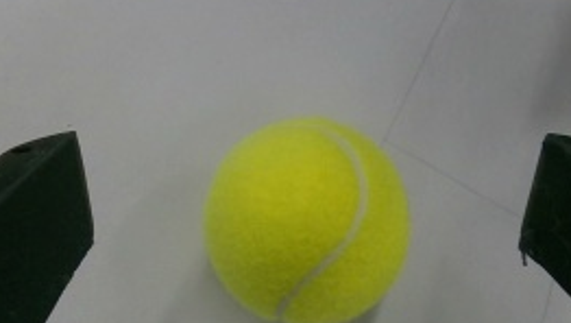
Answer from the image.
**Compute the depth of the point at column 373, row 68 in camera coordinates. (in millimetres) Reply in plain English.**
The point at column 373, row 68 is at a depth of 237 millimetres.

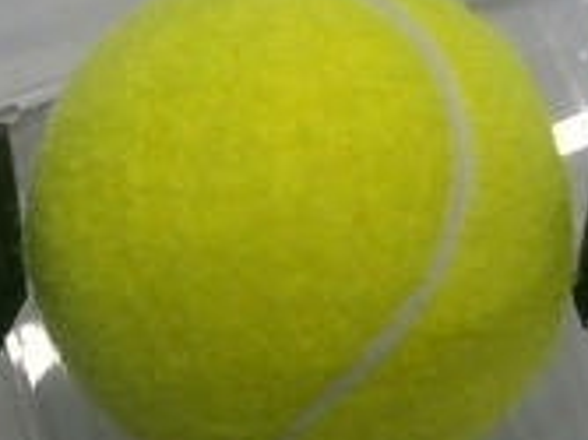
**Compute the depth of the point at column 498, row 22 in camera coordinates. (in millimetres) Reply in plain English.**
The point at column 498, row 22 is at a depth of 143 millimetres.

